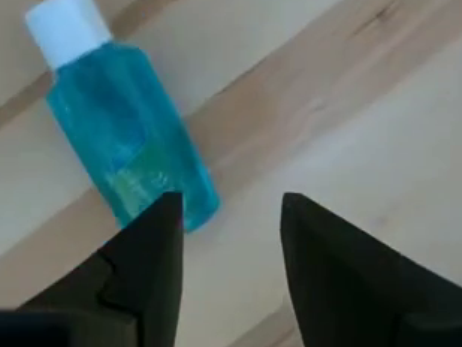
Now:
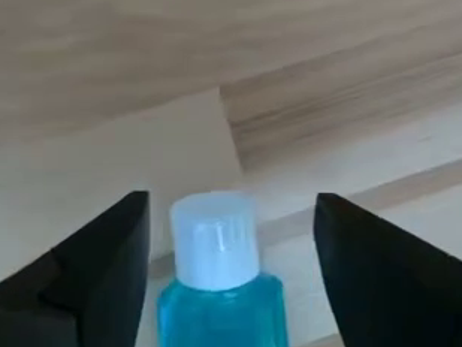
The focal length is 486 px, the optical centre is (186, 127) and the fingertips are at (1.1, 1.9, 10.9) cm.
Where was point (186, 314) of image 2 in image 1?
[69, 93]
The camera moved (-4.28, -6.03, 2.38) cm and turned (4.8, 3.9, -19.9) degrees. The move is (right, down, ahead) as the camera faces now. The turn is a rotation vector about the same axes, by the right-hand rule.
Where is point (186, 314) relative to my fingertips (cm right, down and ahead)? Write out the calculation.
Same point in image 1: (69, 93)
Lens distortion: small
Corrected for the turn = (69, 93) rotated by (-4.8, -3.9, 19.9) degrees = (47, 89)
Parallax in y = 89 - 314 = -225 px
Pixels from centre = 89 - 127 = -38 px
Depth = (focal length * move down - pixels from centre * move ahead) / parallax = (486 * (-6.03) - (-38) * 2.38) / (-225) = (-2930.58 - (-90.44)) / (-225) = -2840.14 / (-225) = 12.6 cm
Right of the camera = (x - centre x) * depth / focal length = (186 - 186) * 12.6 / 486 = 0.0 cm
Down from the camera = (y - centre y) * depth / focal length = (314 - 127) * 12.6 / 486 = 4.8 cm
From the fingertips = (right, down, depth) - fingertips = (0.0, 4.8, 12.6) - (1.1, 1.9, 10.9) = (-1.1, 2.9, 1.7) cm
Between the fingers? no
